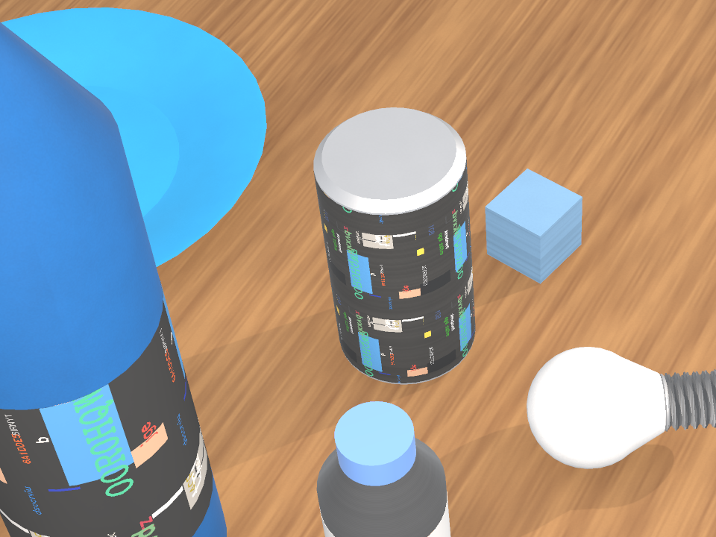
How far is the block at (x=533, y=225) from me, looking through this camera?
74.4 cm
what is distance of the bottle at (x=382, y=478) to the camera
57.3 cm
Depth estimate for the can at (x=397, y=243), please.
65.3 cm
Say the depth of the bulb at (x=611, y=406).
65.0 cm
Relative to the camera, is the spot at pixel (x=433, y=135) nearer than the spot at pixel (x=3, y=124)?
nope
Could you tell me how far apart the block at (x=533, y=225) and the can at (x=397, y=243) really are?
11.4 cm
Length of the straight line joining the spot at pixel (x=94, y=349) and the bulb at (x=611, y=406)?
23.5 cm
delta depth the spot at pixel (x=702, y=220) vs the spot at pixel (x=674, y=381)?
11.2 cm
